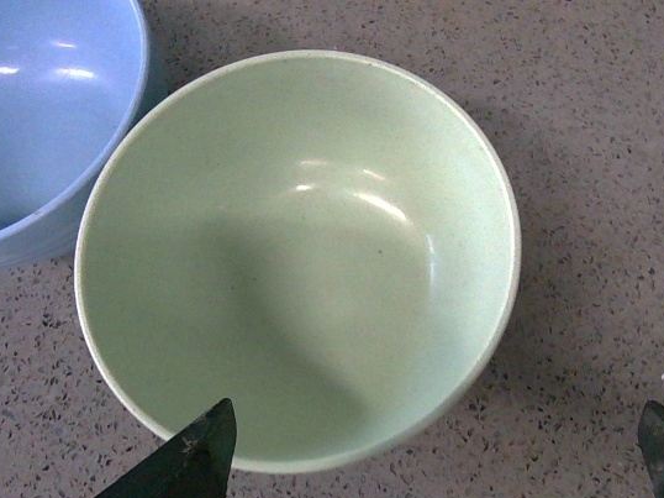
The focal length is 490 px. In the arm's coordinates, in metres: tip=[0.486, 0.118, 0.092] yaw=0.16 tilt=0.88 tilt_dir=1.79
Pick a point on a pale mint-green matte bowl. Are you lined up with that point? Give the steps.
Pale mint-green matte bowl: at (299, 241)
Going straight down, the gripper lands at: (422, 428)
Gap right in the image ≈ -0.050 m
Gap up in the image ≈ 0.080 m
Image right, in the arm's axes = (cos(yaw), sin(yaw)) = (cos(0.16), sin(0.16)) = (0.987, 0.159)
Image up, in the arm's axes = (-sin(yaw), cos(yaw)) = (-0.159, 0.987)
Move = gap right × image right + gap up × image up = -0.050 × (0.987, 0.159) + 0.080 × (-0.159, 0.987) = (-0.062, 0.071) m
Goal = tip + move = (0.486, 0.118) + (-0.062, 0.071) = (0.424, 0.189) m
Length of the move = √((-0.062)² + 0.071²) = 0.094 m
Lined up (within 0.02 m)? 0.094 ≥ 0.02, so no
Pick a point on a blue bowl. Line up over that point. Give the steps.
Blue bowl: at (77, 68)
Going straight down, the gripper lands at: (422, 428)
Gap right in the image ≈ -0.158 m
Gap up in the image ≈ 0.164 m
Image right, in the arm's axes = (cos(yaw), sin(yaw)) = (cos(0.16), sin(0.16)) = (0.987, 0.159)
Image up, in the arm's axes = (-sin(yaw), cos(yaw)) = (-0.159, 0.987)
Move = gap right × image right + gap up × image up = -0.158 × (0.987, 0.159) + 0.164 × (-0.159, 0.987) = (-0.182, 0.137) m
Goal = tip + move = (0.486, 0.118) + (-0.182, 0.137) = (0.304, 0.255) m
Length of the move = √((-0.182)² + 0.137²) = 0.228 m
Lined up to begin with (within 0.02 m)? 0.228 ≥ 0.02, so no
